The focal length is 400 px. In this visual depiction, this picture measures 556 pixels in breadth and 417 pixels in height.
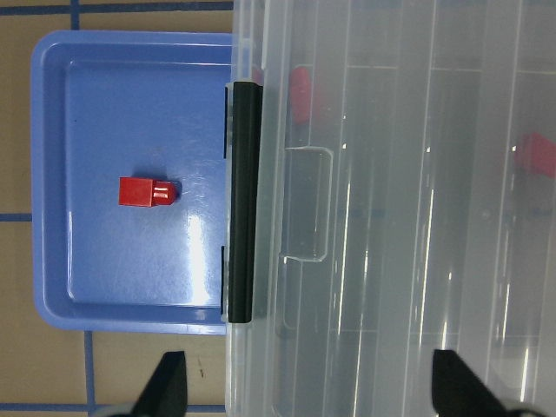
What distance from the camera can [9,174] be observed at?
1.551 ft

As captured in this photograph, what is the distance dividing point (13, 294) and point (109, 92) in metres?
0.27

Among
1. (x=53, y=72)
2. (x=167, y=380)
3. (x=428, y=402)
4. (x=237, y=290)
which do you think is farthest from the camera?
(x=53, y=72)

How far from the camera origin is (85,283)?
478 mm

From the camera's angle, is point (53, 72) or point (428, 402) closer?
point (428, 402)

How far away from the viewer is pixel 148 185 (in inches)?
17.26

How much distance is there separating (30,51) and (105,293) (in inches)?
11.58

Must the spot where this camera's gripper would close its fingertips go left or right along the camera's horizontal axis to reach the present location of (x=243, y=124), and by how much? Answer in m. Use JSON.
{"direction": "left", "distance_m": 0.039}

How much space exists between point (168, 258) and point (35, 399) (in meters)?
0.25

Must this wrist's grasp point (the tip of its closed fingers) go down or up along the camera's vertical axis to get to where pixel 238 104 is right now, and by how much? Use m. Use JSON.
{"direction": "up", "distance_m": 0.133}

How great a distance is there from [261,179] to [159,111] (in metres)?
0.22

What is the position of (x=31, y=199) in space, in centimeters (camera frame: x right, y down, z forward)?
(-29.6, -1.0, 47.4)

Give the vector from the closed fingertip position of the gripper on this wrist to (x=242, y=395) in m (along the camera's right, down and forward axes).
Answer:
(-0.042, 0.086, 0.149)

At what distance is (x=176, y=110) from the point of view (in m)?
0.46

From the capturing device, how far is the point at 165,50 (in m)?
0.44

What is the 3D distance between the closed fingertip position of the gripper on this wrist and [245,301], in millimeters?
145

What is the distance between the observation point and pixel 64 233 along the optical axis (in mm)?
471

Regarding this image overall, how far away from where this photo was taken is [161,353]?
0.48m

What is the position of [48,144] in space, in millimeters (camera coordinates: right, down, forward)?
(-261, -71, 448)

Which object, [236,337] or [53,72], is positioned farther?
[53,72]

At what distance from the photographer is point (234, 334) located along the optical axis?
0.30 m

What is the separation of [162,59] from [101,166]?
142mm

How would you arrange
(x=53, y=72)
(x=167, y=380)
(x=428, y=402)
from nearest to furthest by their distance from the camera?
(x=167, y=380) < (x=428, y=402) < (x=53, y=72)

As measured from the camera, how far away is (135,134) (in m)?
0.46

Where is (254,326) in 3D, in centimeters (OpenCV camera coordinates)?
(-2.0, 9.1, 30.8)

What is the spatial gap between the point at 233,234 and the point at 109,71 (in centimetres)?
28.7

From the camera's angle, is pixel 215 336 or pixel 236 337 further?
pixel 215 336
